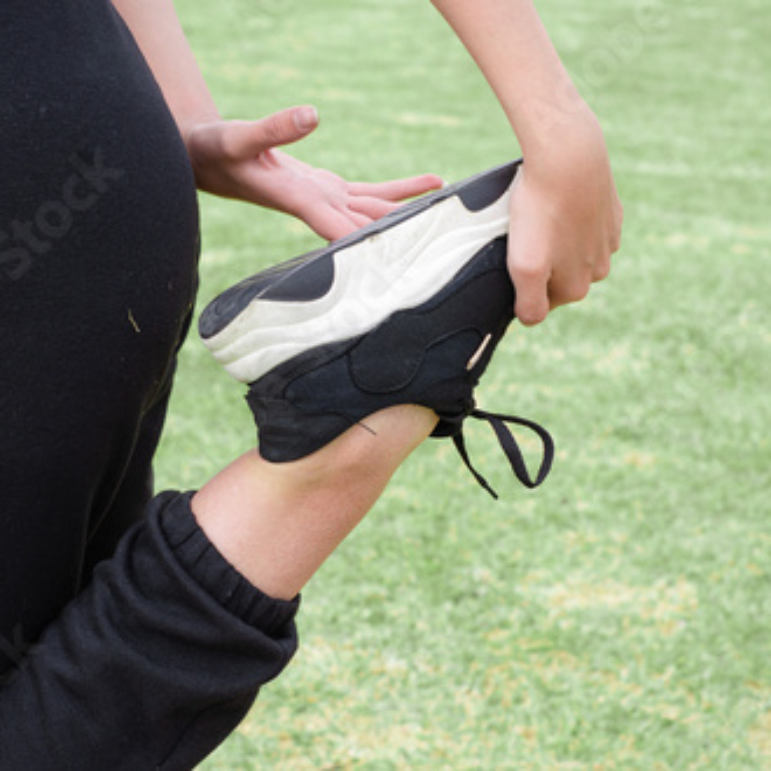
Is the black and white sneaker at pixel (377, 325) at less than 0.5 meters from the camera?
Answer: no
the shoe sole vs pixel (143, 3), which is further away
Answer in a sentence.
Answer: Pixel (143, 3) is farther.
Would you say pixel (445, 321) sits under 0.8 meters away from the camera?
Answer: no
